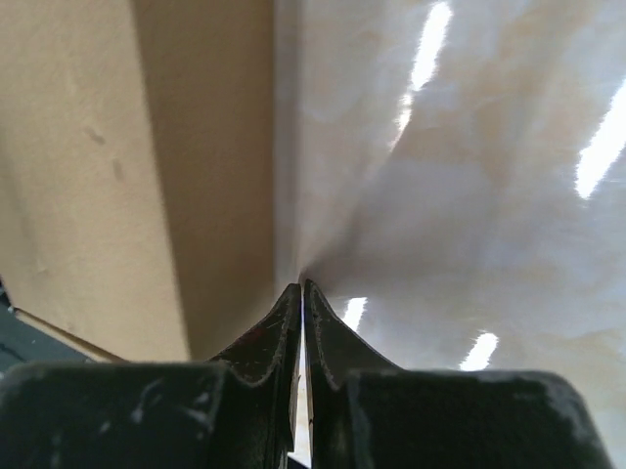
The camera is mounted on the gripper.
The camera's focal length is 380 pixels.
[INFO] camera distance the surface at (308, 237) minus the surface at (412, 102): 3.7 cm
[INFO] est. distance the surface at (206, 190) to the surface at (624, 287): 11.5 cm
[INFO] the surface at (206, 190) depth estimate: 10.1 cm
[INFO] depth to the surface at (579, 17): 8.1 cm
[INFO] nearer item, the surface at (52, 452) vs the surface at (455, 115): the surface at (52, 452)
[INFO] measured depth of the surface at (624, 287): 10.2 cm
